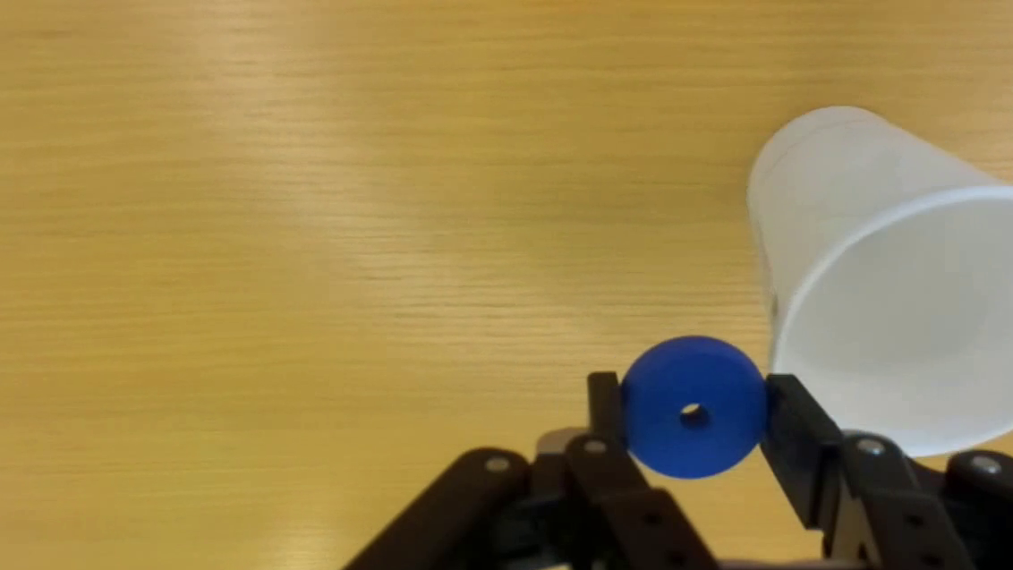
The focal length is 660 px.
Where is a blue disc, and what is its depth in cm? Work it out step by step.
Position in the image: (695, 386)
Opposite edges: (693, 336), (693, 479)
Span in pixels = 479 - 336 = 143 px
Real span ~ 3.6 cm
Distance = focal length * real span / span in pixels = 660 * 3.6 / 143 = 16.6 cm
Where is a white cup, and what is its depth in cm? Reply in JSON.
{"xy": [934, 292], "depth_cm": 21.0}
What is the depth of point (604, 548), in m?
0.098
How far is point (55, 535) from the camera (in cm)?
40.4
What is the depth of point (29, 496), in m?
0.383
